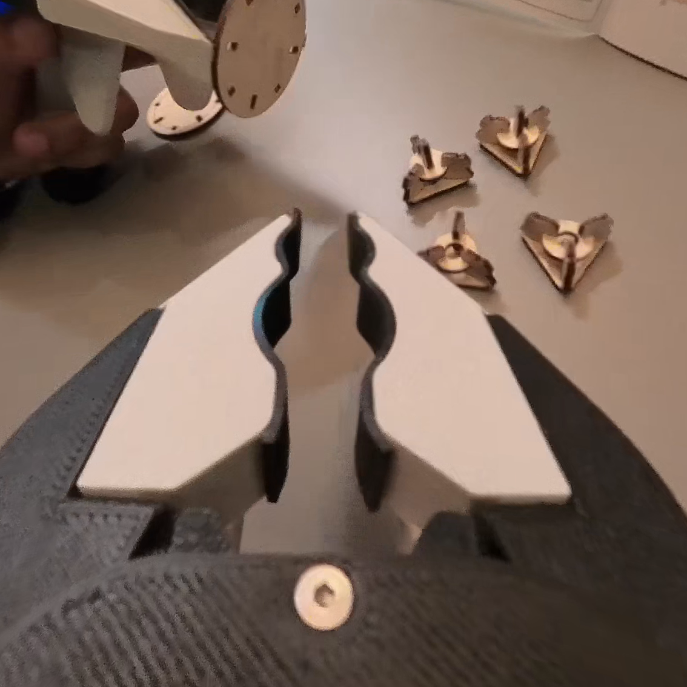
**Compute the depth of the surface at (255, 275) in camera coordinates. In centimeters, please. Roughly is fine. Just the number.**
10

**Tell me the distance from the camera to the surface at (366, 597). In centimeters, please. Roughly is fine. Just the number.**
6

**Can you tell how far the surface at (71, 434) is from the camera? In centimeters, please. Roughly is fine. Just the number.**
7

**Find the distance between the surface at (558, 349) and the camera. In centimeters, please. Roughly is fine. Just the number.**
18

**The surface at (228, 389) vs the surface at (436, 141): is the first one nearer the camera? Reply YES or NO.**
YES

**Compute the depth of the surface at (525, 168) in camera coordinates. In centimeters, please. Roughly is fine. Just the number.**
20

